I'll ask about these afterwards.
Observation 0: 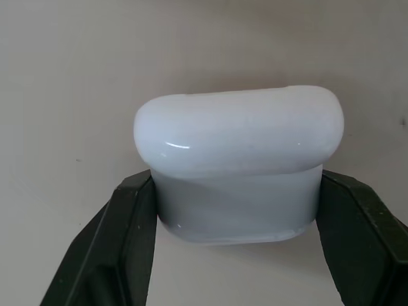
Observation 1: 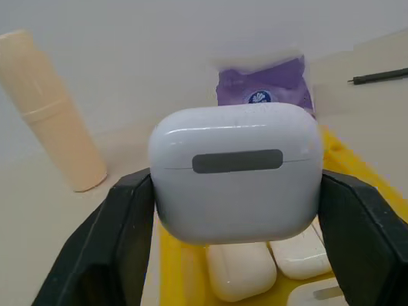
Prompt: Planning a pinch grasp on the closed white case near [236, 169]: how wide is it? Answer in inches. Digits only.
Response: 1.9

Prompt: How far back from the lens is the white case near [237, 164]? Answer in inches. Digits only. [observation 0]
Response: 2.9

